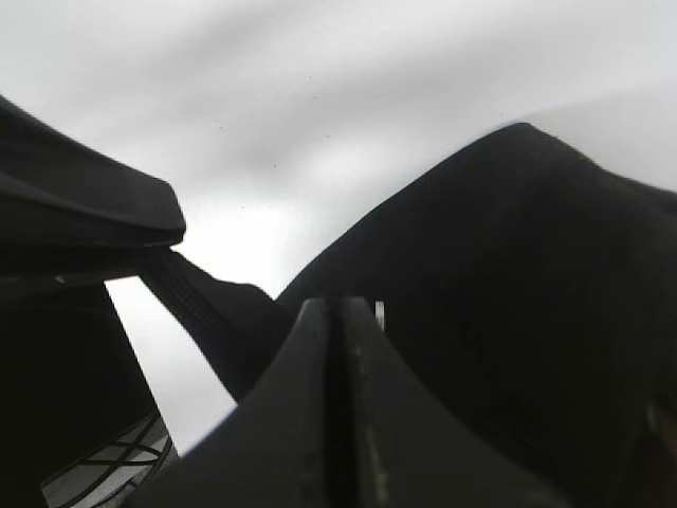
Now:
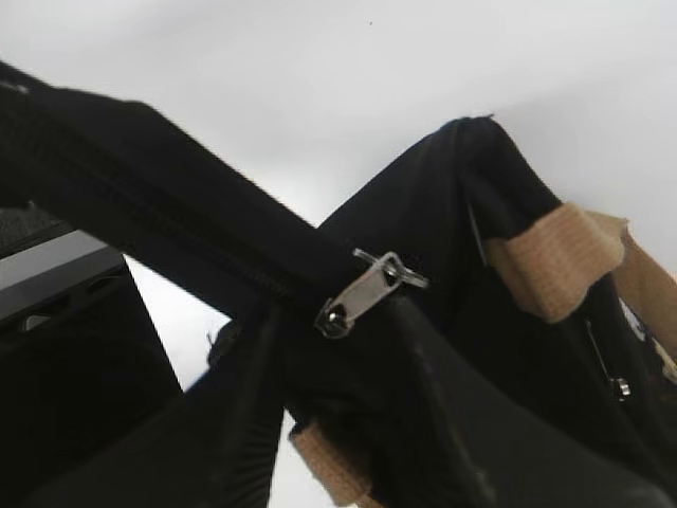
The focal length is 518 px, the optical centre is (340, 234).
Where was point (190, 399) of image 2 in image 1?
on the gripper
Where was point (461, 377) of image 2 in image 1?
on the gripper
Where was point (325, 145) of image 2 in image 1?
[324, 106]
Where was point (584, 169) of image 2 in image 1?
[659, 156]
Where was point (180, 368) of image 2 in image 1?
[144, 364]
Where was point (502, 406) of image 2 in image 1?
on the gripper
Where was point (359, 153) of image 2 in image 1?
[366, 119]
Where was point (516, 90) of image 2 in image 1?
[581, 44]
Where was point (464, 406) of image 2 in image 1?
on the gripper
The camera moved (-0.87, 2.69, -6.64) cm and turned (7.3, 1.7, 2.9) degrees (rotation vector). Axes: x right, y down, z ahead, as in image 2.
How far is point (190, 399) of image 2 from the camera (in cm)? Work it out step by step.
In image 1: it moves with the camera, so can't triangulate
Depth: about 7.9 cm
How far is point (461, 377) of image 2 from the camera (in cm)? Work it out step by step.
In image 1: it moves with the camera, so can't triangulate
Depth: about 8.5 cm
